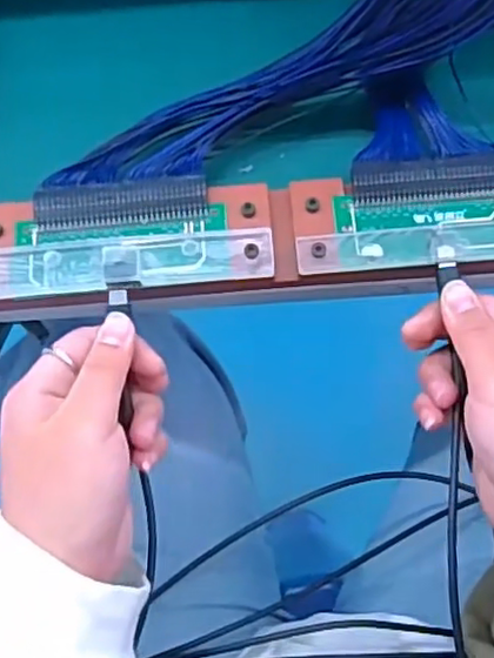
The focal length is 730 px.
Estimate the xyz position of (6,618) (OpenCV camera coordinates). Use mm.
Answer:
(-92, 111, 300)

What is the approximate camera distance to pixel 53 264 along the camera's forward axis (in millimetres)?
342

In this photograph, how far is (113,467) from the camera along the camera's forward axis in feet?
1.010

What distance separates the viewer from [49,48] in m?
0.411

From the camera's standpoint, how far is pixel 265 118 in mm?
358

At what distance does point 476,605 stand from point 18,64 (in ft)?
1.208

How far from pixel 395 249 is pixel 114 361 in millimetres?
136

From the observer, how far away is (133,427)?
1.125 ft

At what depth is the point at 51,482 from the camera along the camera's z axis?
298 mm

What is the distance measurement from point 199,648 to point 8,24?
0.368m

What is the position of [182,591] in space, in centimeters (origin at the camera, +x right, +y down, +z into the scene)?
(-3.7, 15.5, 45.0)

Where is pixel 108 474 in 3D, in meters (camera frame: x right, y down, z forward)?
(-0.055, 0.058, 0.305)

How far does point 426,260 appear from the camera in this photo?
335mm

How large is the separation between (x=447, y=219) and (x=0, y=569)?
0.246 metres

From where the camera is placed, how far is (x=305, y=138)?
0.378 m

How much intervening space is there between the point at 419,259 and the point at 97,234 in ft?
0.494

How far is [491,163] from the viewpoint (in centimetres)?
34.7

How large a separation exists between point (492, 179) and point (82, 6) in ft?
0.824
